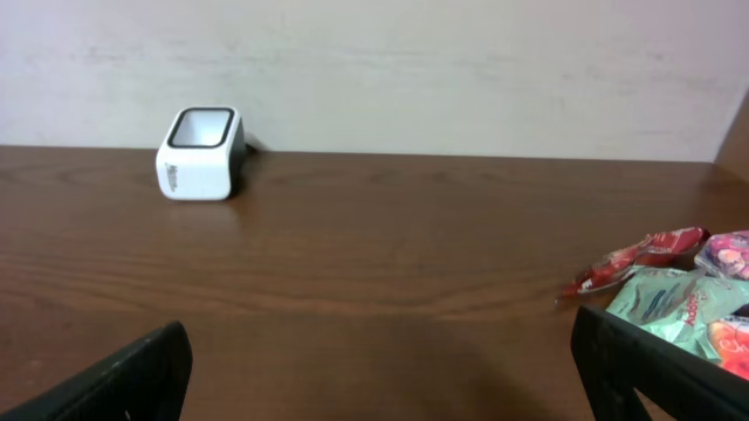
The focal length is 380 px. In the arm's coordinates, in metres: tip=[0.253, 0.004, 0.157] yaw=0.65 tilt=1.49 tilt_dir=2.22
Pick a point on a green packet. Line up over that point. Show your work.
Green packet: at (670, 299)
Going straight down, the gripper lands: below the picture
Gap right in the picture ≈ 0.237 m
Gap up in the picture ≈ 0.159 m
Picture right, in the arm's axes = (cos(yaw), sin(yaw)) = (cos(0.65), sin(0.65)) = (0.796, 0.605)
Picture up, in the arm's axes = (-sin(yaw), cos(yaw)) = (-0.605, 0.796)
Move = gap right * picture right + gap up * picture up = 0.237 * (0.796, 0.605) + 0.159 * (-0.605, 0.796) = (0.092, 0.270) m
Goal = tip + move = (0.253, 0.004) + (0.092, 0.270) = (0.345, 0.274) m
Distance to move = sqrt(0.092^2 + 0.270^2) = 0.285 m
Lined up before the move (within 0.02 m)? 0.285 >= 0.02, so no
